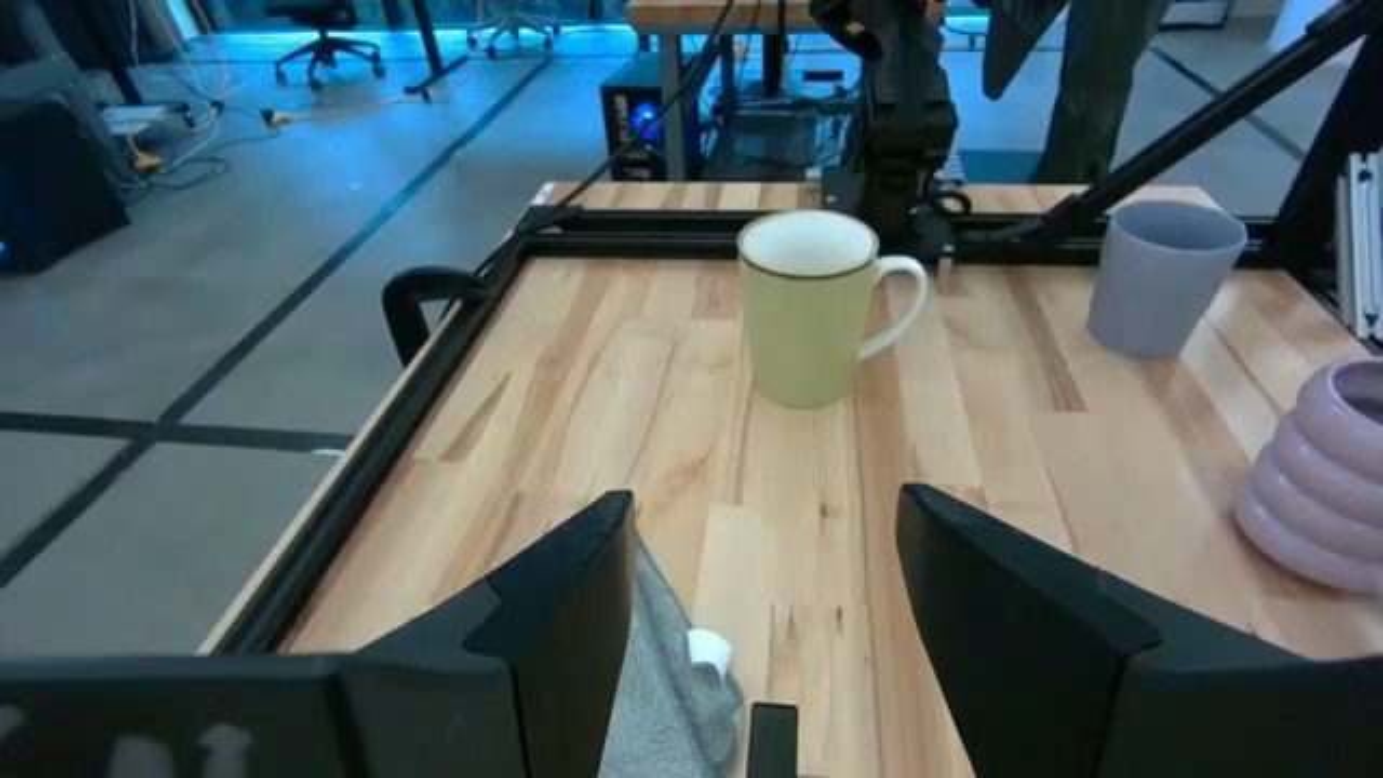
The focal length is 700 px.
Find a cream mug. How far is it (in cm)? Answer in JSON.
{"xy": [813, 269], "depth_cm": 48.6}
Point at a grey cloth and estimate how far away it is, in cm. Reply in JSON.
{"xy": [675, 720], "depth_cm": 33.3}
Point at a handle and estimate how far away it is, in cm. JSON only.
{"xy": [891, 262], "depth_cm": 49.1}
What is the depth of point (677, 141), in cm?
212.2
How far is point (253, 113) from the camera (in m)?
3.94
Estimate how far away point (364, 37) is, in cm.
474.5
